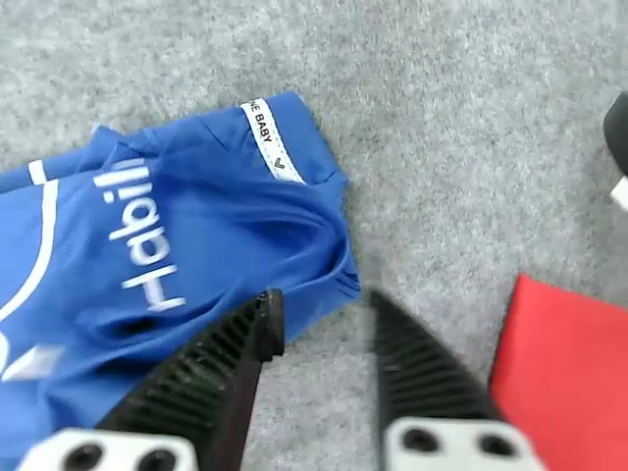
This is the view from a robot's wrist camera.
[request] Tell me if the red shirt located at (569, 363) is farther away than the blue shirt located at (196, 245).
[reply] Yes
